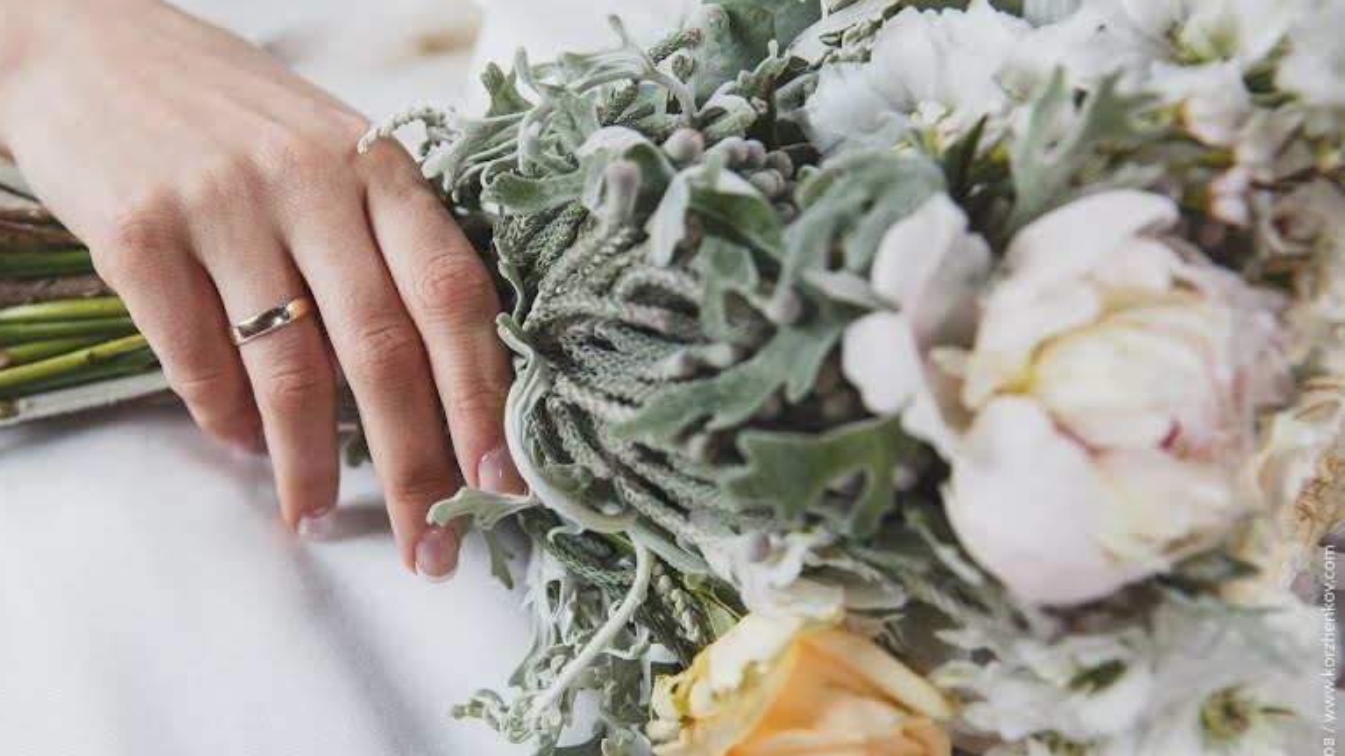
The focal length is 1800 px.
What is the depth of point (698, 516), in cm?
42.0
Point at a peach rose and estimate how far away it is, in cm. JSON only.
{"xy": [804, 739], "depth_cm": 40.3}
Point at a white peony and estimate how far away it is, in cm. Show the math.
Location: (1074, 388)
Edges: (881, 248), (1238, 507)
Size in pixels = sqrt((1238 - 881)^2 + (507 - 248)^2) = 441 px
Real size: about 8.7 cm
Distance = focal length * real size / size in pixels = 1800 * 8.7 / 441 = 35.5 cm
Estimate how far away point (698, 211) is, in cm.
39.4
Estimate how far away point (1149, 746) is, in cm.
37.9
